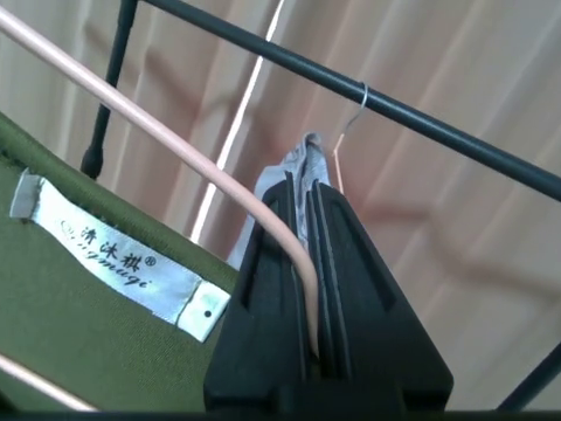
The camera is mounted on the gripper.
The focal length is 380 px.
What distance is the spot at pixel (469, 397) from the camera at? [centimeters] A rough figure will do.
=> 84 cm
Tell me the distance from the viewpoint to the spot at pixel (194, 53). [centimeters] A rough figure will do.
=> 68 cm
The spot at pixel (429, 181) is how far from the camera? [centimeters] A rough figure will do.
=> 69 cm
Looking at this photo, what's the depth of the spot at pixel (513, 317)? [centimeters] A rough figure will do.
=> 74 cm
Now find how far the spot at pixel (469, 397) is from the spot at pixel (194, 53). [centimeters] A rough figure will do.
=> 91 cm
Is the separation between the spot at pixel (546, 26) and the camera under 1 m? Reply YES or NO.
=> YES
